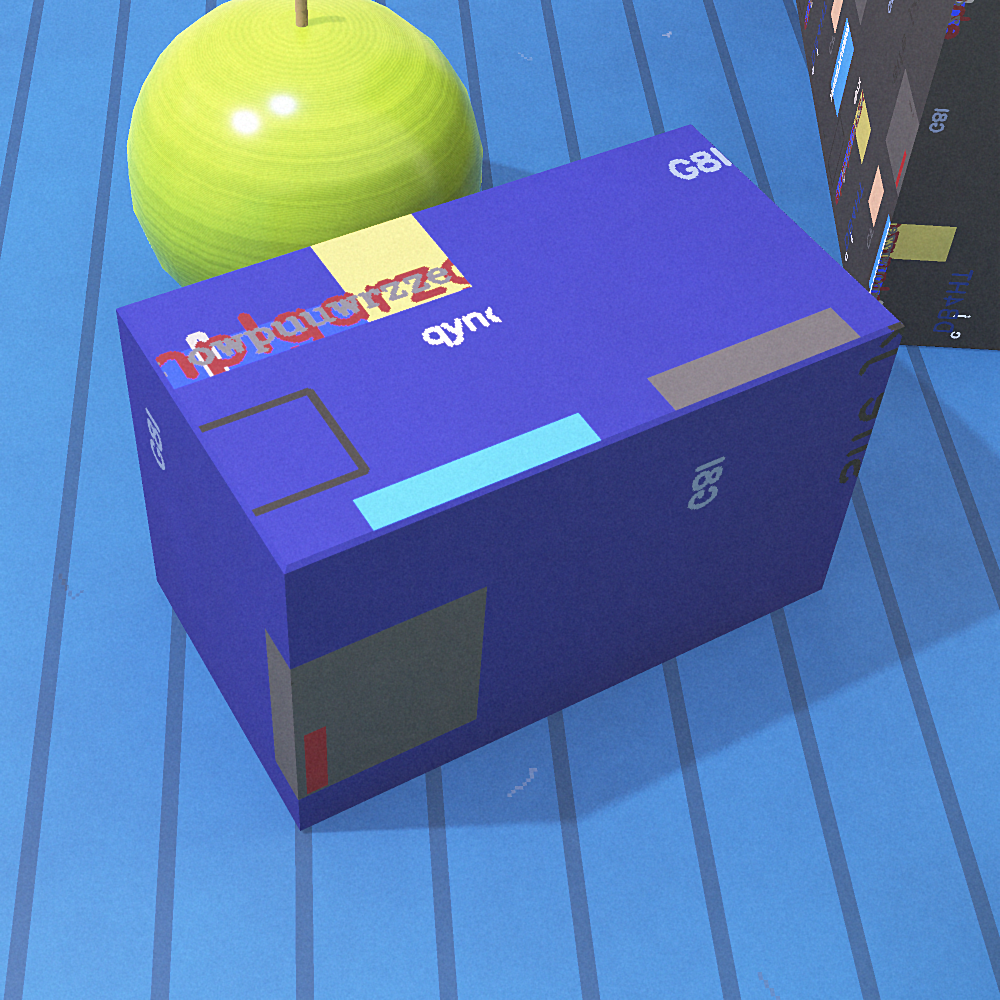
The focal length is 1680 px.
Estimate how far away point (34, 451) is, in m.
0.35
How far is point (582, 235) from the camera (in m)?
0.29
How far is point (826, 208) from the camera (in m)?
0.42
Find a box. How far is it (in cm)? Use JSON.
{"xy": [497, 455], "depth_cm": 25.9}
